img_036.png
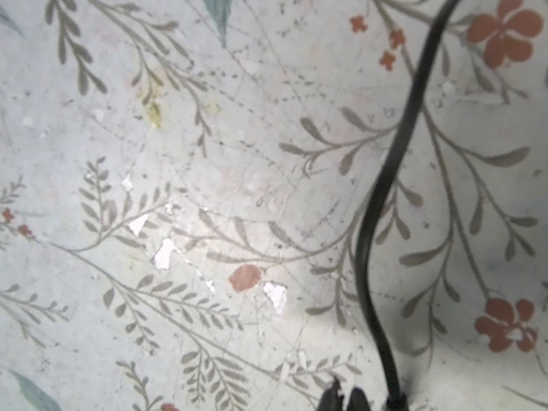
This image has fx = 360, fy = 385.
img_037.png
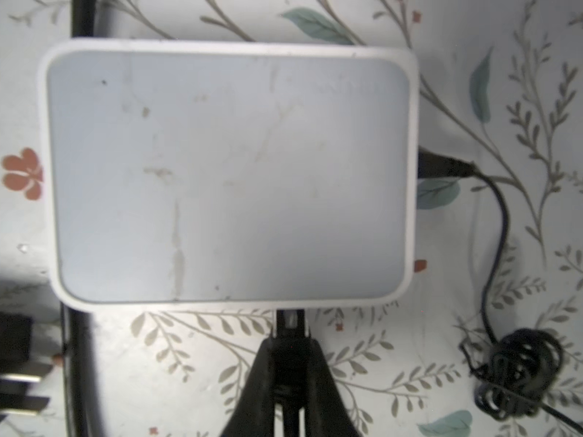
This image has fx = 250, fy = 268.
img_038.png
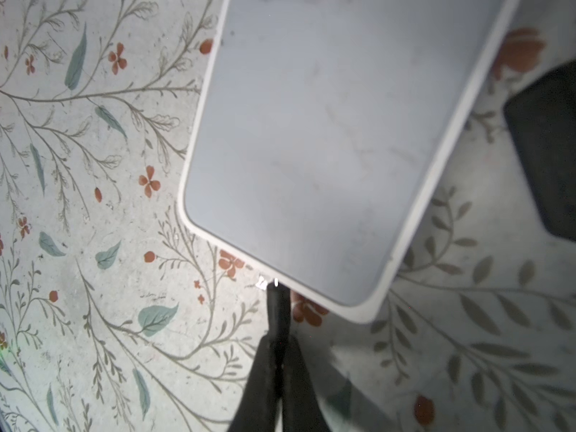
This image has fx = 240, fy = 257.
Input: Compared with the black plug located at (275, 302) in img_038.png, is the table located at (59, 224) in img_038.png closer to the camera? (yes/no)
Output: No
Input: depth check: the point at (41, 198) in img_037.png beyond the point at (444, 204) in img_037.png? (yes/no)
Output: No
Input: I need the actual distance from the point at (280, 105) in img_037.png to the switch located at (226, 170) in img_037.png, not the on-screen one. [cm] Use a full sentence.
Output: Measured in 3D, the distance from the point at (280, 105) in img_037.png to the switch located at (226, 170) in img_037.png is 2.4cm.
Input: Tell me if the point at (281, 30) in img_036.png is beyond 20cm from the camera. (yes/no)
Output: No
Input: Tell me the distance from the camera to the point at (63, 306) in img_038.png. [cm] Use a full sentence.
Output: The camera depth at the point at (63, 306) in img_038.png is 15.7cm.
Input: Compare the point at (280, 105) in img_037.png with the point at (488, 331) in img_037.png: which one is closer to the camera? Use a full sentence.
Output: Out of the point at (280, 105) in img_037.png and the point at (488, 331) in img_037.png, closest to the camera is the point at (280, 105) in img_037.png.
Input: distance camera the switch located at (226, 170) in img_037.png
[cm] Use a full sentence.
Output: The switch located at (226, 170) in img_037.png sits 7.3cm from the camera.
